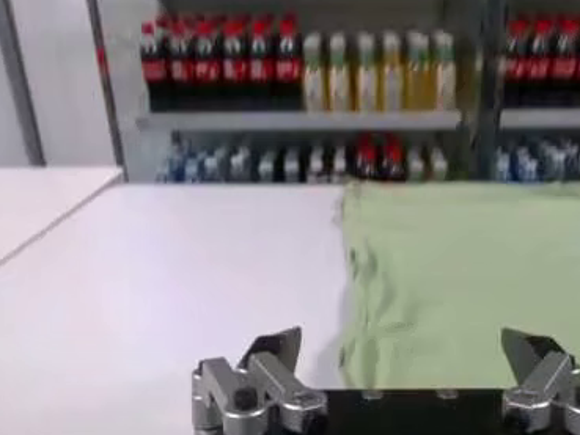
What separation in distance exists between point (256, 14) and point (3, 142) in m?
1.262

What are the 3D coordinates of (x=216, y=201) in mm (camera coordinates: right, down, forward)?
(-85, -19, 640)

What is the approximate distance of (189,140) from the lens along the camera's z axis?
5.764 ft

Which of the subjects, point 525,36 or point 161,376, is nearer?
point 161,376

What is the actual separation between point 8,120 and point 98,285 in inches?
80.86

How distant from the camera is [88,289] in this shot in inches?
18.28

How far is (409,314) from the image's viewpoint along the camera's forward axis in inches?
15.41

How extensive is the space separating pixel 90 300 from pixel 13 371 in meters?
0.087

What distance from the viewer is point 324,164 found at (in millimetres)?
1564

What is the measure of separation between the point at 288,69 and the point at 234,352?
116.4 cm

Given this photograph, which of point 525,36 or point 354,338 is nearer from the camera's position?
point 354,338

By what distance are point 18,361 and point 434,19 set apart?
1573 mm

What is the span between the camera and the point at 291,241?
52.8 centimetres

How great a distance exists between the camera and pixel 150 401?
0.333 m

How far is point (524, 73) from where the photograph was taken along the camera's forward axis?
1347 millimetres

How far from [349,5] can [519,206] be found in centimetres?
124.9

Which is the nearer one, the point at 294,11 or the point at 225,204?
the point at 225,204

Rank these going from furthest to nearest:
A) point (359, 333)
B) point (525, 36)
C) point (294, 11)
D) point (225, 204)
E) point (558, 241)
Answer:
point (294, 11) → point (525, 36) → point (225, 204) → point (558, 241) → point (359, 333)

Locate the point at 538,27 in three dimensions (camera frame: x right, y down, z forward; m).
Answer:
(0.676, -0.520, 1.326)

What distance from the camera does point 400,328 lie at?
0.374 m

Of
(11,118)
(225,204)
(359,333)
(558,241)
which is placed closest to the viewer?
(359,333)

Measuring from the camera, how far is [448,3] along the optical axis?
152.1 centimetres

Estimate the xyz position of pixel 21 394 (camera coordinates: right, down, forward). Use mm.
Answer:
(-165, 110, 348)
